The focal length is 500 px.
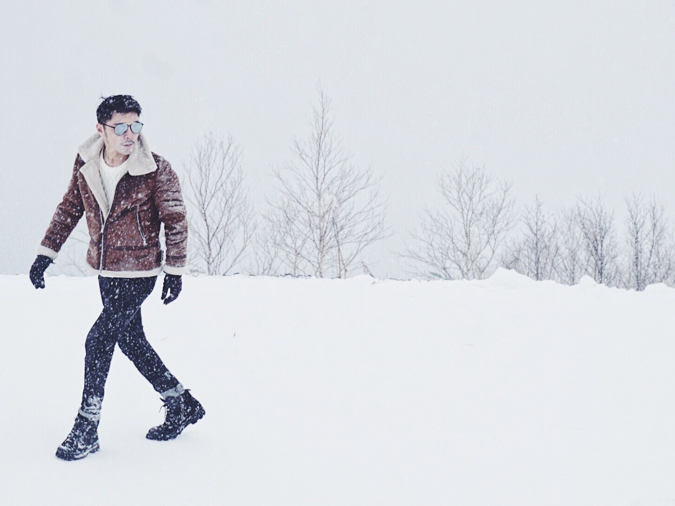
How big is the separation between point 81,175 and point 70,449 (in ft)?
4.35

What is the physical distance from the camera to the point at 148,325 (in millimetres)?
5076

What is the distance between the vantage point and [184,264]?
2648mm

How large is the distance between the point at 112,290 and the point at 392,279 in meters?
5.04

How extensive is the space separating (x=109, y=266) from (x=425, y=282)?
14.6 ft

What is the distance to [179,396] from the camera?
8.81ft

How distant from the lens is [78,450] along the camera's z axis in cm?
238

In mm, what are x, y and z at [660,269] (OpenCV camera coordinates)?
(21382, 1090, 31351)

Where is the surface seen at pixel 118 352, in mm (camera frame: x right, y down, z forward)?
(-1832, 842, 4346)

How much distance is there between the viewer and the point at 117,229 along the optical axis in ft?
8.40

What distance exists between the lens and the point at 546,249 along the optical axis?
32.2 m

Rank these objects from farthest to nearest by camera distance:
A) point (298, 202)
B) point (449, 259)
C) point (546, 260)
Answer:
point (546, 260) > point (449, 259) > point (298, 202)

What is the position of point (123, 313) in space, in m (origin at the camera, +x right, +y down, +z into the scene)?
(-1.04, 0.30, 2.52)

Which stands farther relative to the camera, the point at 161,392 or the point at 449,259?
the point at 449,259

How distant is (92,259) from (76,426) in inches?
31.6

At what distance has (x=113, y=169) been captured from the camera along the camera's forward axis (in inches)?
102

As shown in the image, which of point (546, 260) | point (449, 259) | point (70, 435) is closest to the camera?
point (70, 435)

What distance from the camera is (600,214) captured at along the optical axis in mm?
31210

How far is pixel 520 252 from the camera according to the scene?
107ft

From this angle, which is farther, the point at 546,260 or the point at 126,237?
the point at 546,260

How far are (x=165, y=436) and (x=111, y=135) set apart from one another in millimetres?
1580

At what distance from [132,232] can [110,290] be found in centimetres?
30

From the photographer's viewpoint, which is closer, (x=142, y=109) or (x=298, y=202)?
(x=142, y=109)
